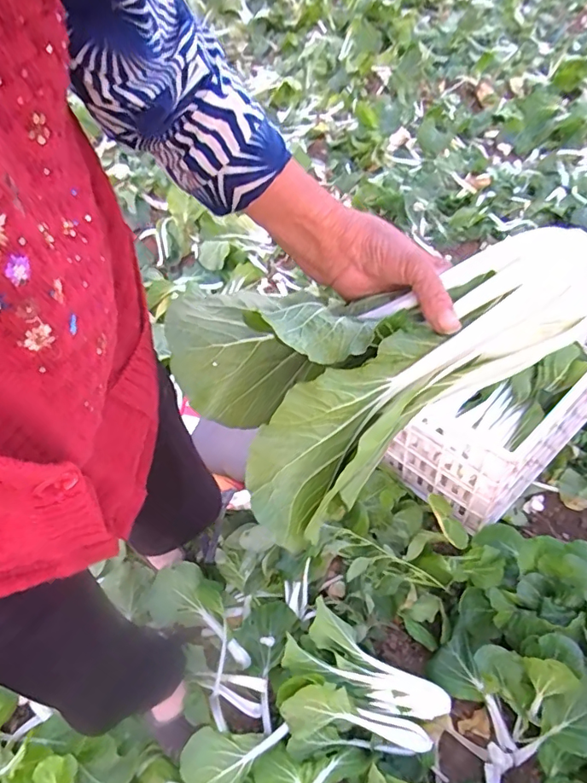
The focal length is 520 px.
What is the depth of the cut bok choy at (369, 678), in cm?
86.4
